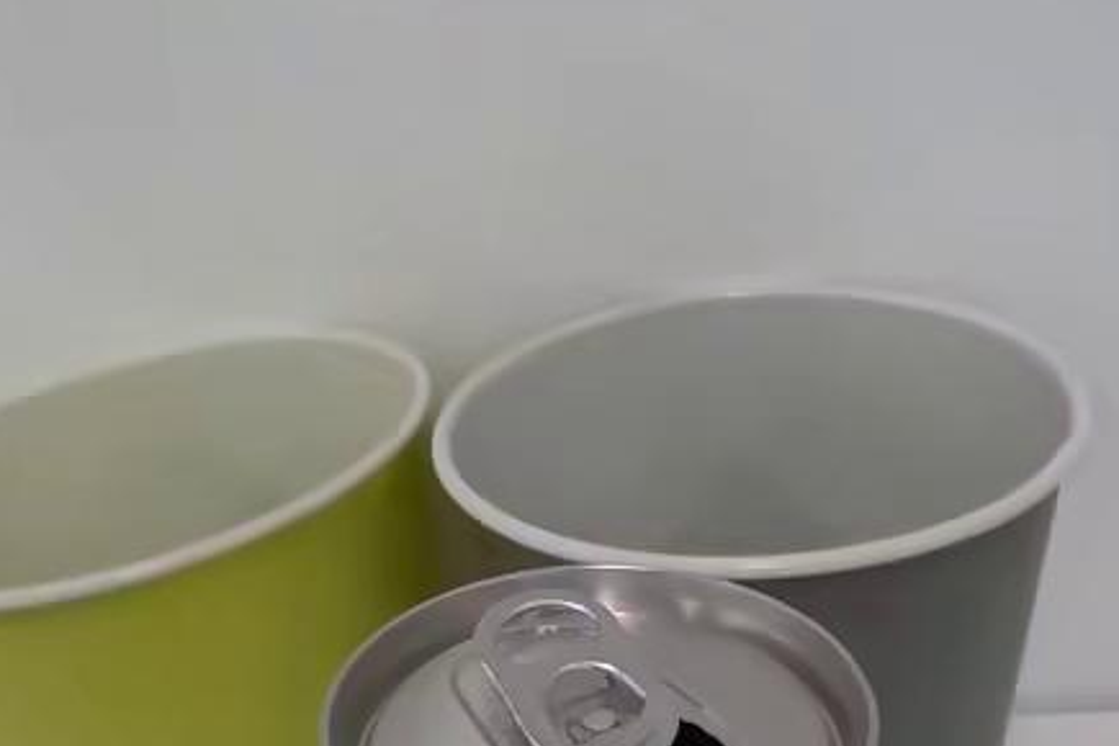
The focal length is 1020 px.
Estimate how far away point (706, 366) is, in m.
0.423
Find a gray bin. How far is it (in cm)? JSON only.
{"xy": [788, 515], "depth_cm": 44.1}
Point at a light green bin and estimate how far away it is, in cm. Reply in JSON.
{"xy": [181, 618], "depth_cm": 28.9}
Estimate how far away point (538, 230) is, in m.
0.424
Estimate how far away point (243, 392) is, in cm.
44.9
